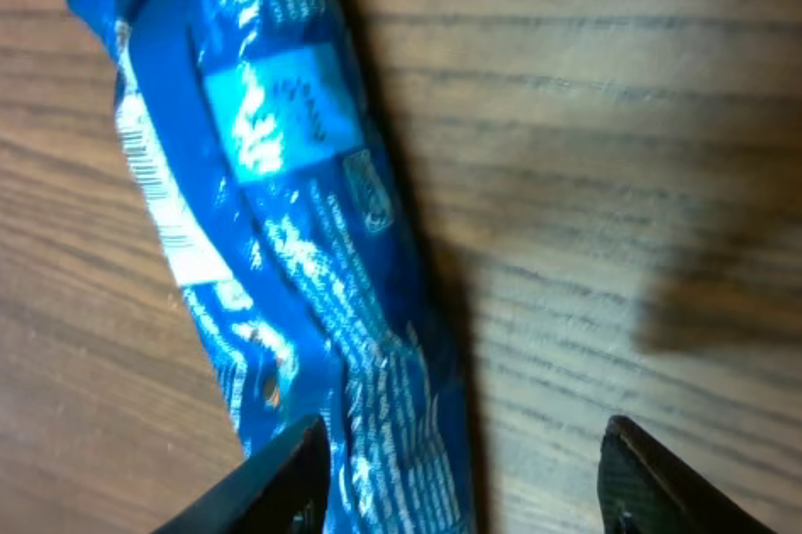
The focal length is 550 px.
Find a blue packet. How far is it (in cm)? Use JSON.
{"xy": [253, 144], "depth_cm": 9.1}
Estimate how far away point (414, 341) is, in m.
0.11
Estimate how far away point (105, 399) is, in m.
0.20
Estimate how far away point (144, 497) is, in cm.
22.7
